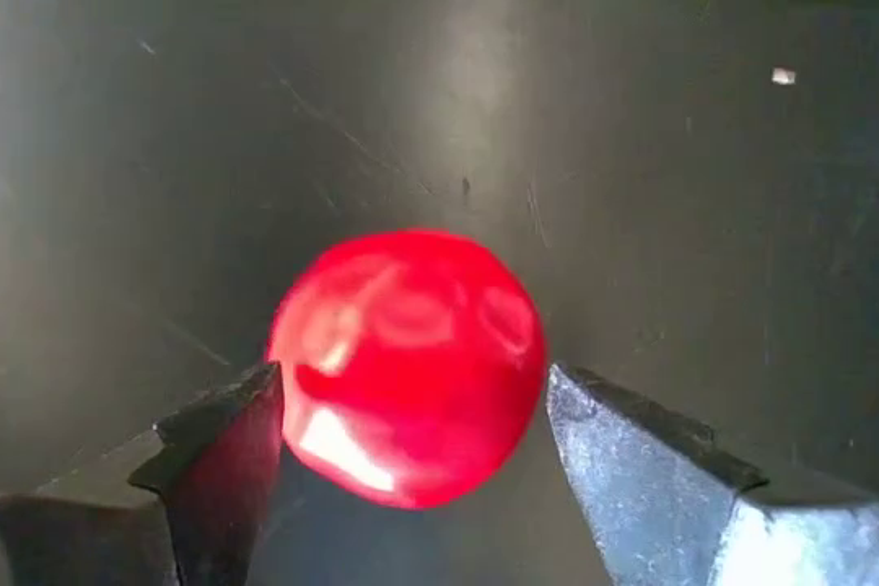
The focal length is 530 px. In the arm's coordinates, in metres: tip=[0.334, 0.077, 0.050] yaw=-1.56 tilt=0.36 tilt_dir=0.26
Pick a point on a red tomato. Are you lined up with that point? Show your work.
Red tomato: at (409, 336)
Going straight down, the gripper lands at: (423, 389)
Gap right in the picture ≈ -0.003 m
Gap up in the picture ≈ 0.011 m
Picture right, in the arm's axes = (cos(yaw), sin(yaw)) = (cos(-1.56), sin(-1.56)) = (0.011, -1.000)
Picture up, in the arm's axes = (-sin(yaw), cos(yaw)) = (1.000, 0.011)
Move = gap right × picture right + gap up × picture up = -0.003 × (0.011, -1.000) + 0.011 × (1.000, 0.011) = (0.011, 0.003) m
New position = tip + move = (0.334, 0.077) + (0.011, 0.003) = (0.345, 0.080) m
Distance to move = √(0.011² + 0.003²) = 0.011 m
Lined up (within 0.02 m)? 0.011 < 0.02, so yes
